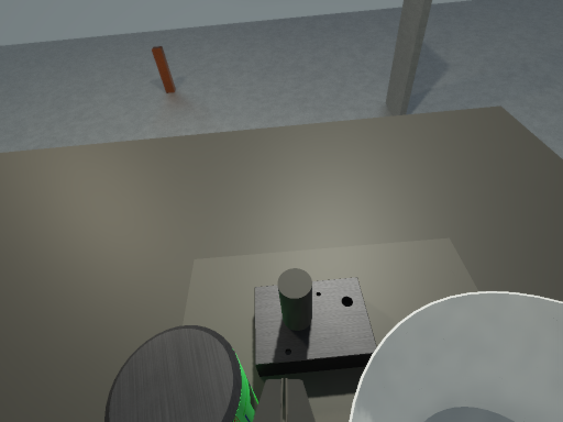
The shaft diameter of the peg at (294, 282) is 3 centimetres.
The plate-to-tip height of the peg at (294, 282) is 6 centimetres.
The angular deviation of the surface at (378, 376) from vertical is 20 deg.
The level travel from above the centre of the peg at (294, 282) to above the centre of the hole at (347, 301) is 5 centimetres.
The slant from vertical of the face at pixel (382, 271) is 90 deg.
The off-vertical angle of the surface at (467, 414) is 90 deg.
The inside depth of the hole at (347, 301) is 1 centimetre.
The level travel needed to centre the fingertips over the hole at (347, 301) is 12 centimetres.
